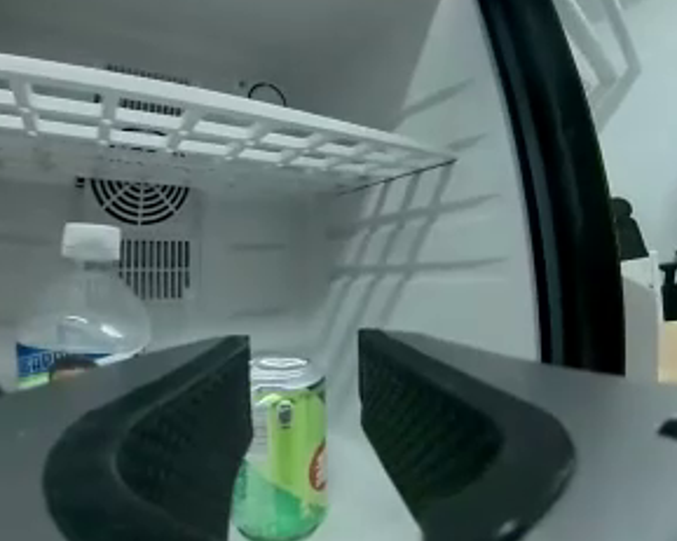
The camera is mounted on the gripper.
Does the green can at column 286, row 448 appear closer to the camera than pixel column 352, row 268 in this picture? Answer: Yep
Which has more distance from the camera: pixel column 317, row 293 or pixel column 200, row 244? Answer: Of pixel column 200, row 244 and pixel column 317, row 293, the more remote from the camera is pixel column 317, row 293.
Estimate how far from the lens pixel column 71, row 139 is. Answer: The distance from the camera to pixel column 71, row 139 comes out to 136 mm.
